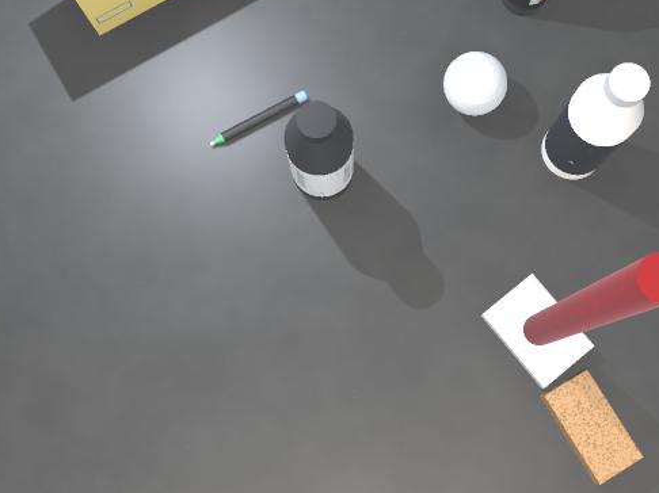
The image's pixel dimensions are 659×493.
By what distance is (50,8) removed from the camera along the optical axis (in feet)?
2.651

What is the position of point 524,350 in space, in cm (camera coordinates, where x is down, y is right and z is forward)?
(8.9, 16.7, 72.0)

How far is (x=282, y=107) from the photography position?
2.539ft

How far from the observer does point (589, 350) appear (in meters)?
0.720

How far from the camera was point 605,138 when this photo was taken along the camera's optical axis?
2.130 ft

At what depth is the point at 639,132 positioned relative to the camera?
770 mm

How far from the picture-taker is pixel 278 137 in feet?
2.552

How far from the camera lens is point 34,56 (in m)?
0.799

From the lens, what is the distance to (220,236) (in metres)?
0.762

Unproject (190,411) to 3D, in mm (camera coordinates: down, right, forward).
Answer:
(142, -120, 733)
